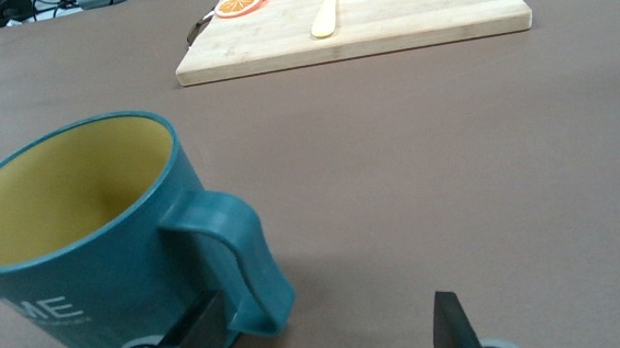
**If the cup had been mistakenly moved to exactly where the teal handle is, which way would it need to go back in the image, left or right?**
left

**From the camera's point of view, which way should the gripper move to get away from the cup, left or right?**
right

